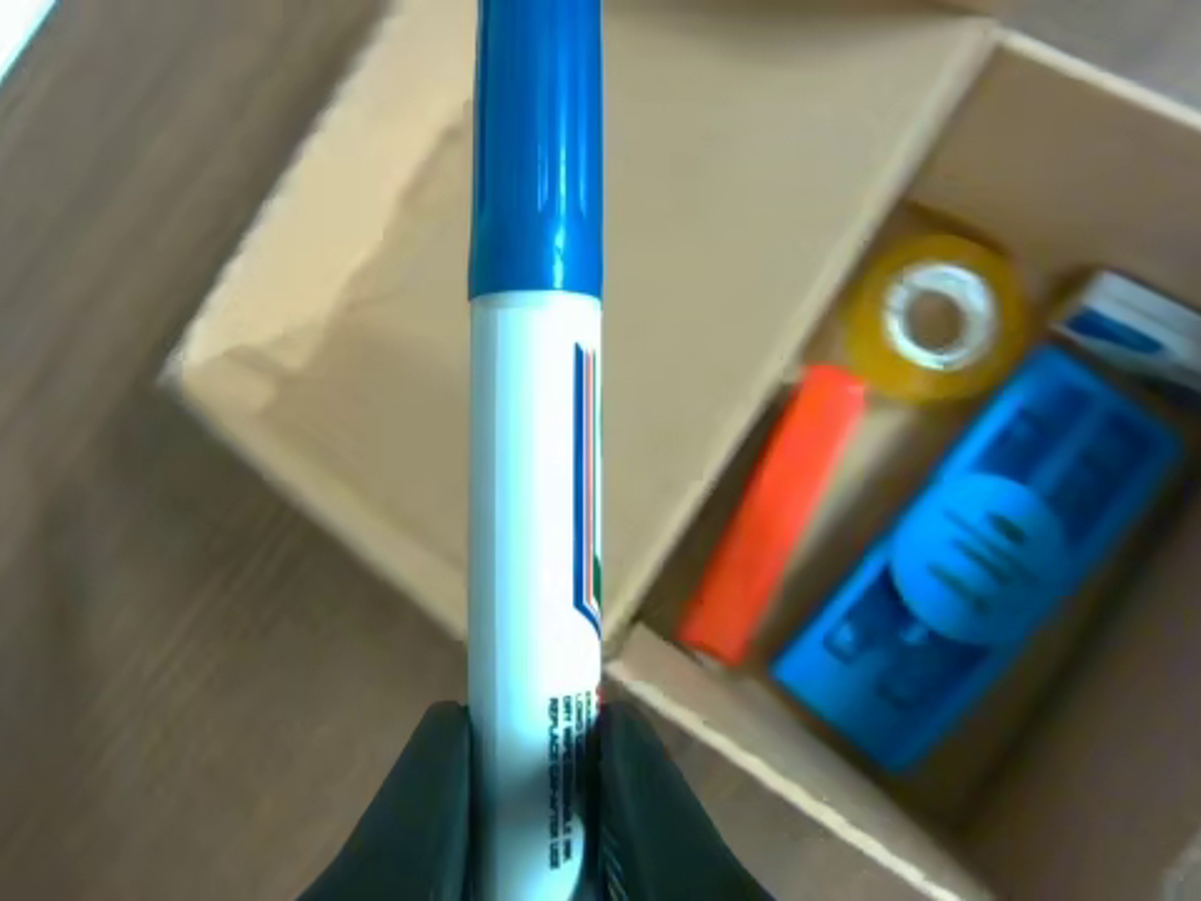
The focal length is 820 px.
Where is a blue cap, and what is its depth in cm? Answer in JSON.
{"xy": [539, 36], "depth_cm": 8.2}
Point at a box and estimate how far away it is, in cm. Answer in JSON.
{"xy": [819, 113], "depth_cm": 21.3}
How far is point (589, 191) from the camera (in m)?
0.08
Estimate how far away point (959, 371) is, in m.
0.28
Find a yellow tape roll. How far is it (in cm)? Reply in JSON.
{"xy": [939, 321], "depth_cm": 28.2}
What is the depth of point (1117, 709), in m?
0.23
